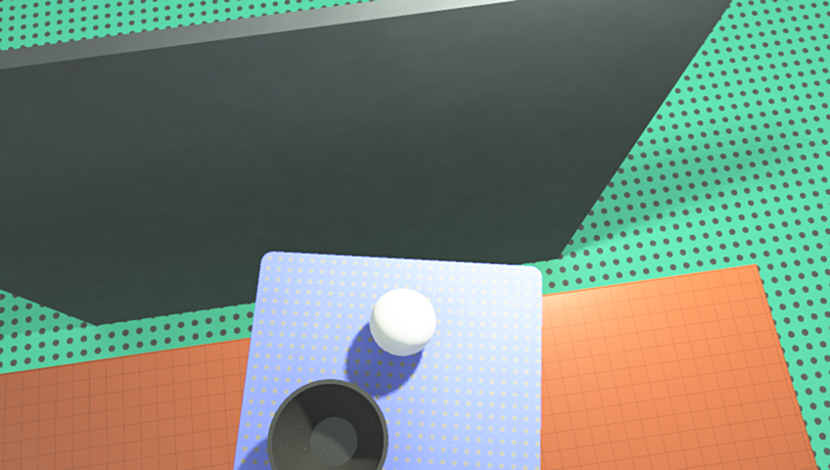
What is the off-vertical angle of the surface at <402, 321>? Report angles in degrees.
81
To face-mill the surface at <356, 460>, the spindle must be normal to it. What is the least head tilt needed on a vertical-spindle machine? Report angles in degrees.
47
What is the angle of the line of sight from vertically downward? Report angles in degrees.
17
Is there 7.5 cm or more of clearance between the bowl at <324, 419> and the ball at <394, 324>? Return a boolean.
False
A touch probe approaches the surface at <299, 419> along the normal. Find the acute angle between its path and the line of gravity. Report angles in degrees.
52
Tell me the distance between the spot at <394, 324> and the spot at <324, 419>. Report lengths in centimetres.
12.4
